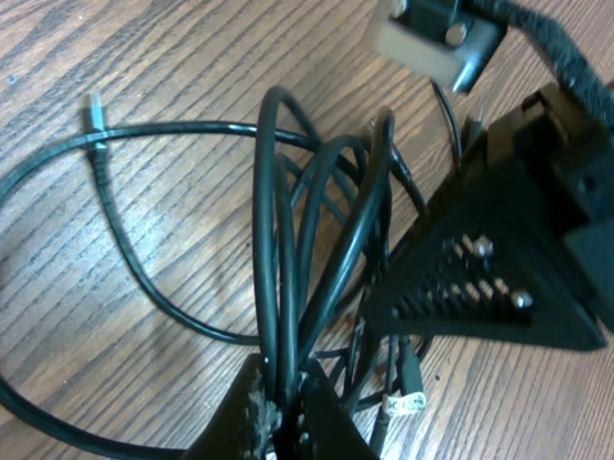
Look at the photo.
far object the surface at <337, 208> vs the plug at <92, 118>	the surface at <337, 208>
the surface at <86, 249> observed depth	7.0 inches
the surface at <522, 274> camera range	5.1 inches
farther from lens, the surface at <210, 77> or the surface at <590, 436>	the surface at <590, 436>
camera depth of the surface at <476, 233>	5.1 inches
